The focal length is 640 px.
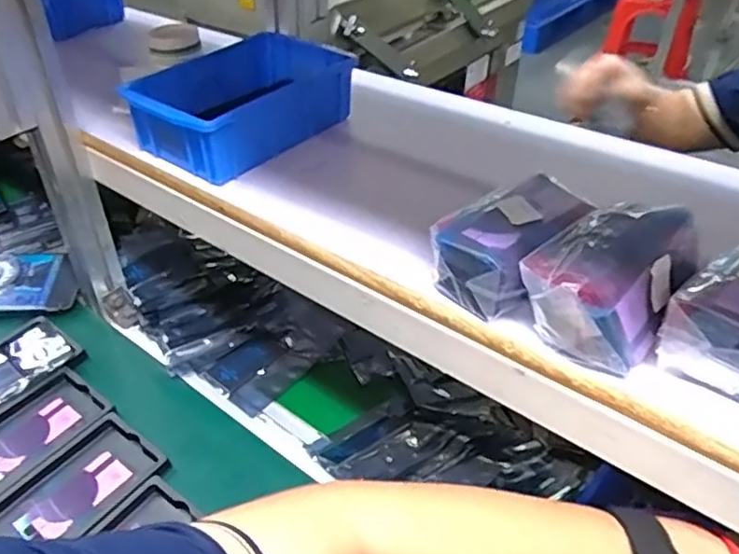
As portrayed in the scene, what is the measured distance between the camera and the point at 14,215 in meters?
0.866

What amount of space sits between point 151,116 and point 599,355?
15.46 inches

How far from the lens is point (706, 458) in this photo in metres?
0.360

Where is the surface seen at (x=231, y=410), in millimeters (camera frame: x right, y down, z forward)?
(-139, 135, 640)

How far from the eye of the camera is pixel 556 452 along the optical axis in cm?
59.7

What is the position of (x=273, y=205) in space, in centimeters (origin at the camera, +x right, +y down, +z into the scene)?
(-8.1, -6.0, 53.7)

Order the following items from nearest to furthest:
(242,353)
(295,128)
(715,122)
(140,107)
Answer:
1. (140,107)
2. (295,128)
3. (242,353)
4. (715,122)

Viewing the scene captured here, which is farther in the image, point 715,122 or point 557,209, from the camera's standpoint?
point 715,122

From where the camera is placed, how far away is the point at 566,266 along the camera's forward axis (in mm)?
368

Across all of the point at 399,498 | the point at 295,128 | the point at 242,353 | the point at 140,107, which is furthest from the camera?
the point at 242,353

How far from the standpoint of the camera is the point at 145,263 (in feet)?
2.524

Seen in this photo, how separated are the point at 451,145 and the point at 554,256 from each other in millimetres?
310

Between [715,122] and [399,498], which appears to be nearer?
[399,498]

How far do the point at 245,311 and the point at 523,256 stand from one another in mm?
409

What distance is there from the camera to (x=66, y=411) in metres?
0.631

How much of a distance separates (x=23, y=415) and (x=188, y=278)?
23.0cm

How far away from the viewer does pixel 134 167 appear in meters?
0.582

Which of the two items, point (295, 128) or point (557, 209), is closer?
point (557, 209)

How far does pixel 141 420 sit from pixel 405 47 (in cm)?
118.6

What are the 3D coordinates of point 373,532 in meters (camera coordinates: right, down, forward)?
(0.001, 0.132, 0.337)

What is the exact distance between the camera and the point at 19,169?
978 mm

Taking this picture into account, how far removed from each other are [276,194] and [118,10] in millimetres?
573

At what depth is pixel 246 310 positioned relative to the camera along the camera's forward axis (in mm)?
725
